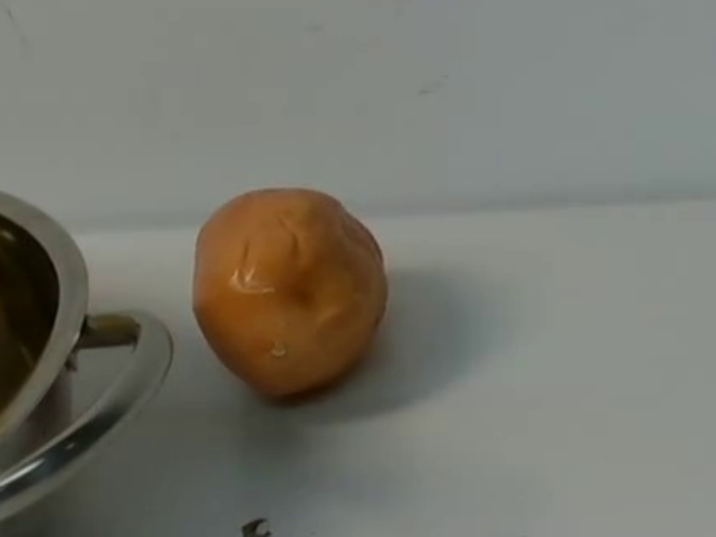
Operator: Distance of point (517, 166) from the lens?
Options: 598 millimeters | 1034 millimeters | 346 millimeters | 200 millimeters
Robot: 598 millimeters
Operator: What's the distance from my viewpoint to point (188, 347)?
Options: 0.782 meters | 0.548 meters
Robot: 0.548 meters
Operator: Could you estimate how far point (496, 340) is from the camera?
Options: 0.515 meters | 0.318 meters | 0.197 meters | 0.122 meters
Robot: 0.515 meters
